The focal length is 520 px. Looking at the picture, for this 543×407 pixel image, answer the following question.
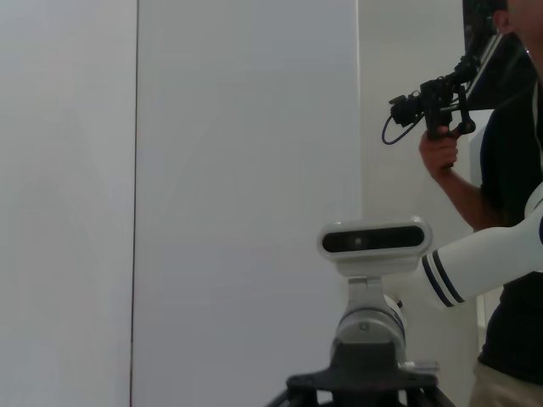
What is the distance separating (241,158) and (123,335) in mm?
351

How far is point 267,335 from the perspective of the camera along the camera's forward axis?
0.839 m

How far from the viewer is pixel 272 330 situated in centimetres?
83.7

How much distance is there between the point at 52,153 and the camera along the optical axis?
0.663 metres

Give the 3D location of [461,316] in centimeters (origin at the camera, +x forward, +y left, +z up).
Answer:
(178.3, -67.0, -37.9)

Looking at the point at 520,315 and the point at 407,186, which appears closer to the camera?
the point at 520,315

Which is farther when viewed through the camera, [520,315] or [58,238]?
[520,315]

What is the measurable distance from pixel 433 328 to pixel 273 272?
1148 mm

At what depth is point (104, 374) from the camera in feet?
2.630

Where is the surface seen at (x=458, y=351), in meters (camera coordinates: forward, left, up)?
(1.769, -0.653, -0.494)

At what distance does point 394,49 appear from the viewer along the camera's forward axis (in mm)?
1851

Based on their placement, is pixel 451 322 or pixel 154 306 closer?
pixel 154 306

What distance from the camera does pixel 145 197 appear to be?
2.876ft

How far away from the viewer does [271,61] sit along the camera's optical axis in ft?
2.829

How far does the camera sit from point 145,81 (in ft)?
2.942

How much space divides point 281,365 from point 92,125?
0.475 meters

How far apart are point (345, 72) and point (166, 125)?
31.1 cm
